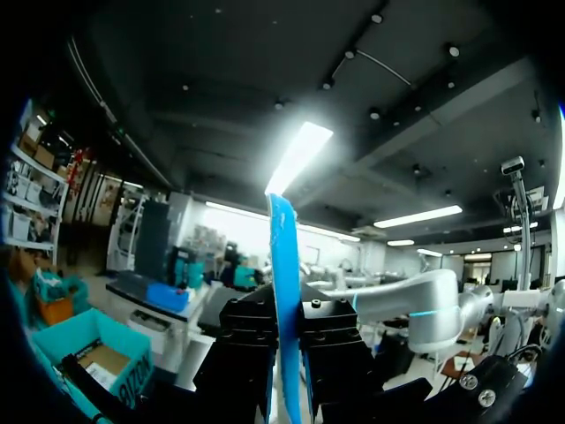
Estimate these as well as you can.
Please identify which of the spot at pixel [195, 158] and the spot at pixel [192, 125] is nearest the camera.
The spot at pixel [192, 125], it seems.

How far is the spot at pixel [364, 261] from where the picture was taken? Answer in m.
5.42 metres or so.

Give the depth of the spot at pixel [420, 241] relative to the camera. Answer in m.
4.97 metres, roughly.

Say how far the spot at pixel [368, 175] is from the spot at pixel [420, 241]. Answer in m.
They're about 4.09 metres apart.

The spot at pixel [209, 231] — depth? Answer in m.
Roughly 4.65 metres from the viewpoint.

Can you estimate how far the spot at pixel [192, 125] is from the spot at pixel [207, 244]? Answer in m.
2.95 metres or so.

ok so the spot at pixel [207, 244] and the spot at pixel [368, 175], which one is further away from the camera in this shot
The spot at pixel [207, 244] is more distant.

